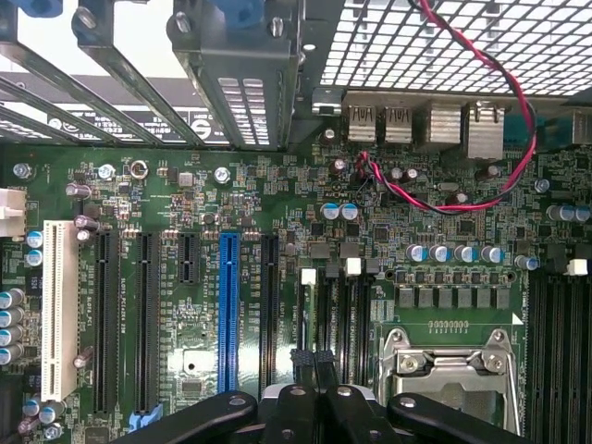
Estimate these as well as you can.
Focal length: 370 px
Is the processor socket near [444, 370] in excess of 40 centimetres from the lens?
no

Going by depth from the camera, is the point at [490, 150] the nearer one relative to the point at [71, 83]?
no

How far does the camera sit from the point at [222, 273] in cm? No need to be exact.
about 18 centimetres

Estimate depth: the point at [118, 79]. In cm, please. No need to be exact.
about 10 centimetres

From the camera, how far is the point at [80, 303] in cm? No need to be exact.
about 19 centimetres

Determine whether the point at [430, 164] is positioned at a distance of less than 29 centimetres from the camera.
yes

Where along the depth axis is the point at [428, 223], counting from the camera in cm? No need to be exact.
about 20 centimetres

